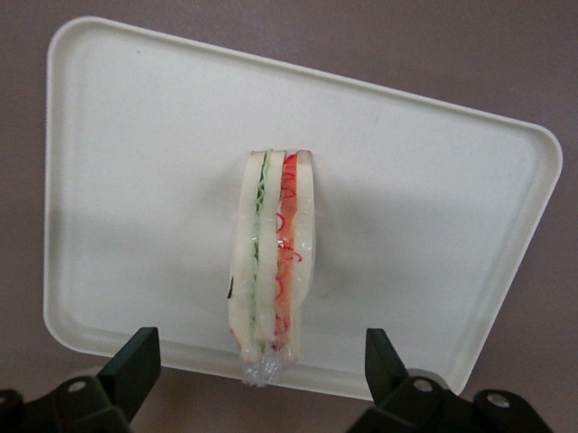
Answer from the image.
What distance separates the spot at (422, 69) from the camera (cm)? 25.2 cm
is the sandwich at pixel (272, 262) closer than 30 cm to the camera yes
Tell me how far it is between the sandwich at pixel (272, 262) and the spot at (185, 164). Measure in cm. 11.0 cm
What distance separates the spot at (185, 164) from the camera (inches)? 10.6 in
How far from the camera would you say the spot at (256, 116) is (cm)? 26.0 cm
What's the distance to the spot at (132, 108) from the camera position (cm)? 25.6 cm
